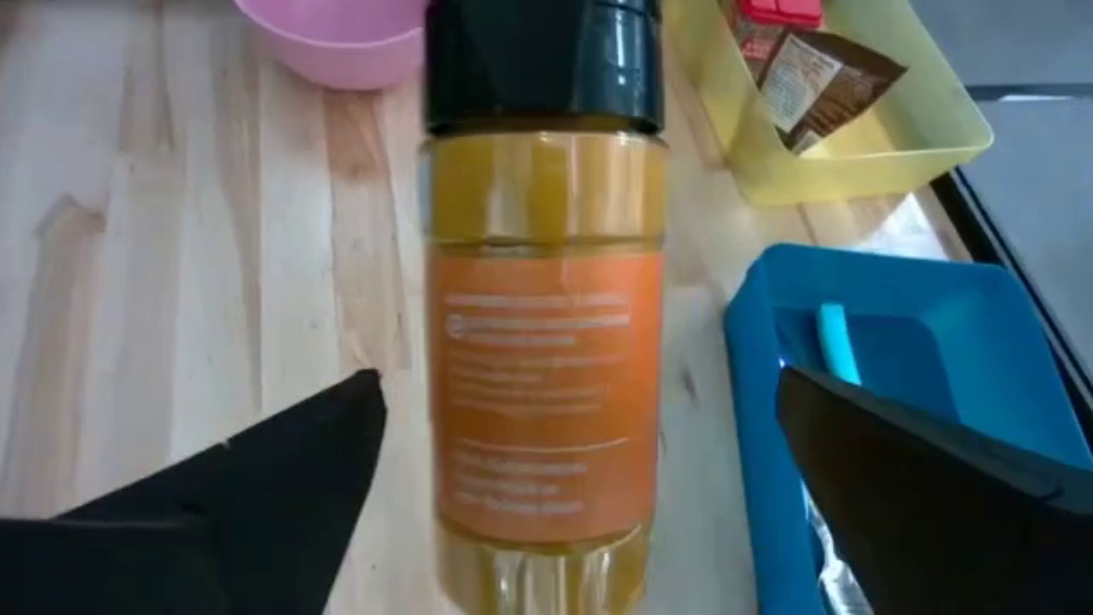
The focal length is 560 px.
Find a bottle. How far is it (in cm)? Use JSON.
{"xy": [543, 152], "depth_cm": 7.9}
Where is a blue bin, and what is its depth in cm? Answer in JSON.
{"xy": [946, 333], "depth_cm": 40.2}
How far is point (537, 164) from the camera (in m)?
0.08
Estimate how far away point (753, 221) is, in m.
0.43
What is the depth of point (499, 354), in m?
0.09
